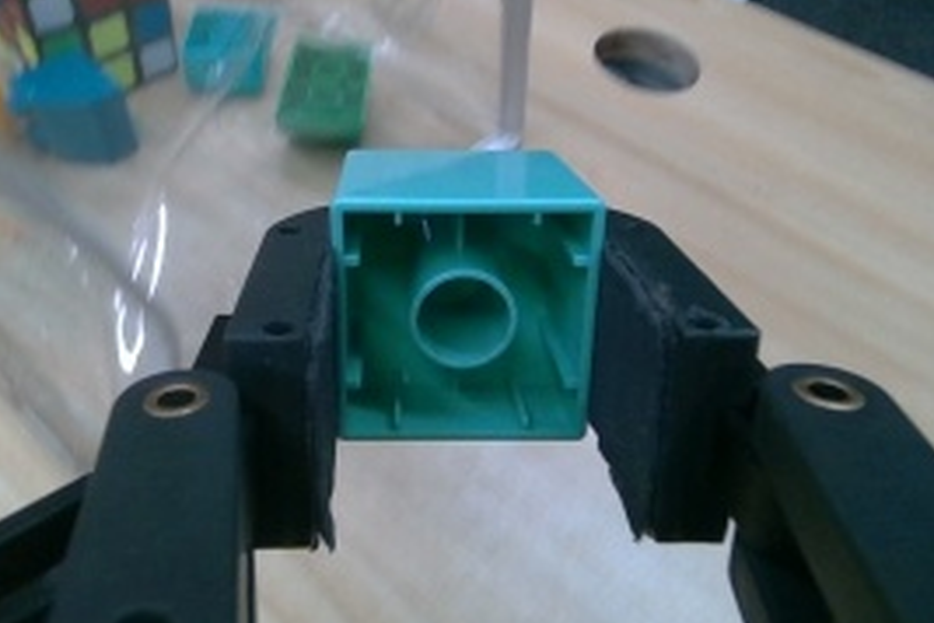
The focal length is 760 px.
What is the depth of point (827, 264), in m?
0.280
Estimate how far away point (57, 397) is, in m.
0.223
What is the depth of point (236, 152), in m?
0.295
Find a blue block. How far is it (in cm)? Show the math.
Position in the image: (229, 43)
Edges: (183, 50), (267, 50)
Apparent size = 267 - 183 = 84 px
Actual size ≈ 3.5 cm
Distance from the camera = focal length · actual size / apparent size = 760 · 3.5 / 84 = 31.7 cm
